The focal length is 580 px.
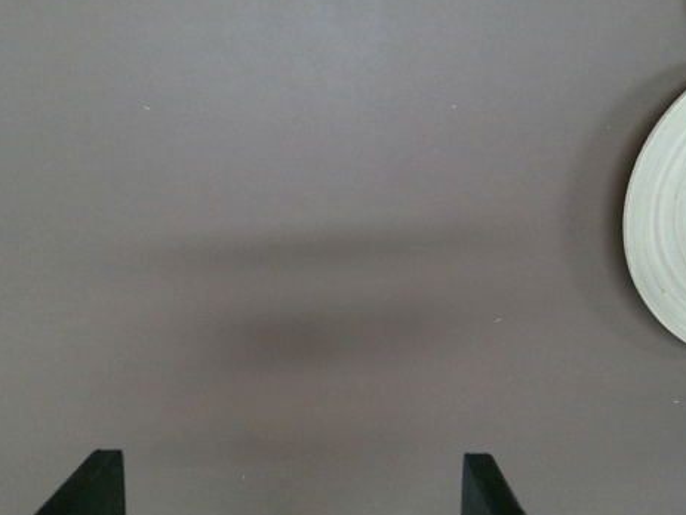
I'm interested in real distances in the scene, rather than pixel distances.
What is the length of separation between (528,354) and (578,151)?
0.20 m

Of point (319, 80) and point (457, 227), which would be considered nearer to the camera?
point (319, 80)

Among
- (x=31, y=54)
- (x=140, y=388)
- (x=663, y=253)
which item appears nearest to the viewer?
(x=31, y=54)

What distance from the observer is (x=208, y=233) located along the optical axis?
544 millimetres

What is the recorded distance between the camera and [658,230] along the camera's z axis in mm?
533

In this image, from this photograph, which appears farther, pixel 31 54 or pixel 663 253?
pixel 663 253

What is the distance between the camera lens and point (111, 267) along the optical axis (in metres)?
0.55

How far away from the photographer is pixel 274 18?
50.1cm

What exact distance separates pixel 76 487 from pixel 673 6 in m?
0.59

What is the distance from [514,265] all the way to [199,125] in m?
0.33

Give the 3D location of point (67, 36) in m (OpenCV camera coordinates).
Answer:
(-0.246, -0.198, 0.502)

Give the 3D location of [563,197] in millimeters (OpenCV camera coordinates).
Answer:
(209, -57, 547)

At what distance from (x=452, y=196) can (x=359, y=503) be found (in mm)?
342

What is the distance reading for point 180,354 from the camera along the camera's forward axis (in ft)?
1.88

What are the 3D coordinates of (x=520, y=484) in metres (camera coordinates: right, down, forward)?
(0.189, 0.242, 0.616)

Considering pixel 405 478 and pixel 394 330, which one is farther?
pixel 405 478

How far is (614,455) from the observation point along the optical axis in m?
0.61

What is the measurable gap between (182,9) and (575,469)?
60.1 cm

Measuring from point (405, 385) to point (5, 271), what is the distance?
0.41m

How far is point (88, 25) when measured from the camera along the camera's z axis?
0.50m

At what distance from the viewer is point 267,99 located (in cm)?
51.7

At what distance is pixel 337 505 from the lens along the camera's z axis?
61.7 cm

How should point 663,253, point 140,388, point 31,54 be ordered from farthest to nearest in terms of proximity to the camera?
1. point 140,388
2. point 663,253
3. point 31,54
